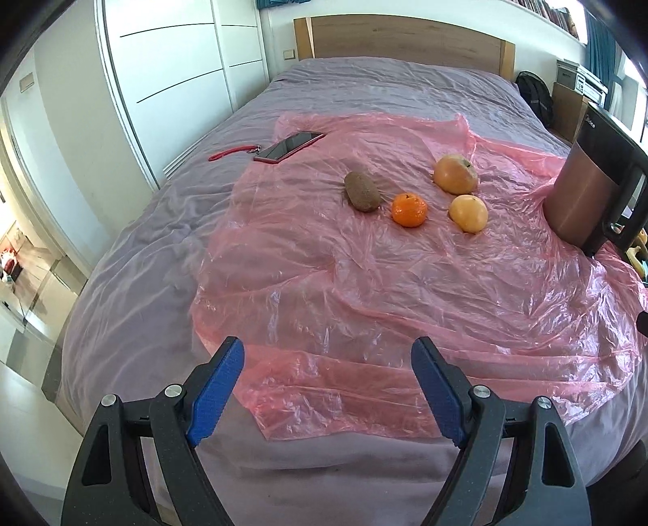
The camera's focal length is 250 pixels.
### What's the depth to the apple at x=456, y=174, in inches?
11.9

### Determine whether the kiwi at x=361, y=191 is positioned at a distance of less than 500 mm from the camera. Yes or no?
yes

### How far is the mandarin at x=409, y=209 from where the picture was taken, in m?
0.274

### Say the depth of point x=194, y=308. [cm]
23.7

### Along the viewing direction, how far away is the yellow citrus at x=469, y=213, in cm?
26.0

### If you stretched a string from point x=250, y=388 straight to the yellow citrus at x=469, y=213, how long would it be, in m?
0.297

